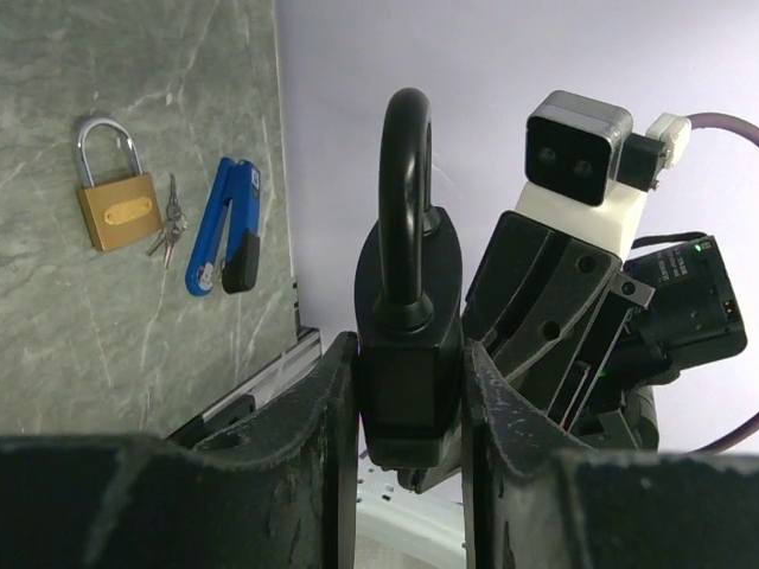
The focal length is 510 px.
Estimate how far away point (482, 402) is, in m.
0.095
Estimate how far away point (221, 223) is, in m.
0.539
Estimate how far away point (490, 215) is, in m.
0.682
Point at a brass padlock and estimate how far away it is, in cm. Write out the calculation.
Pixel: (121, 213)
Edges: (93, 118), (131, 241)
Apparent size = √((131 − 93)² + (241 − 118)²) = 129 px
True size ≈ 9.9 cm
Depth = focal length × true size ÷ apparent size = 510 × 9.9 ÷ 129 = 39.1 cm
